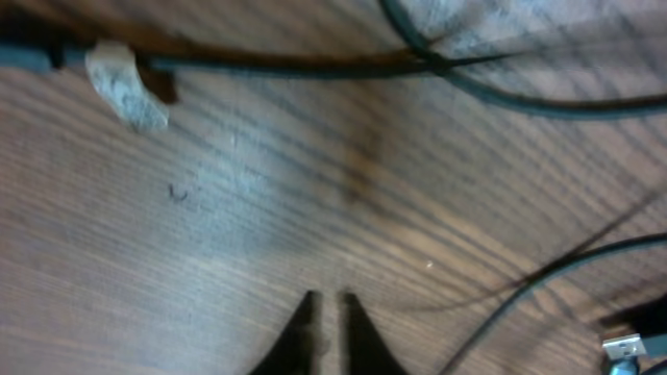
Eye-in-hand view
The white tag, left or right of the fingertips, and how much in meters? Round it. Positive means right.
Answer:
-0.05
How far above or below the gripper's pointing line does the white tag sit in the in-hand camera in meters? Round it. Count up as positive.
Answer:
+0.05
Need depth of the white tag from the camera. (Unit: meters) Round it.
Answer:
0.09
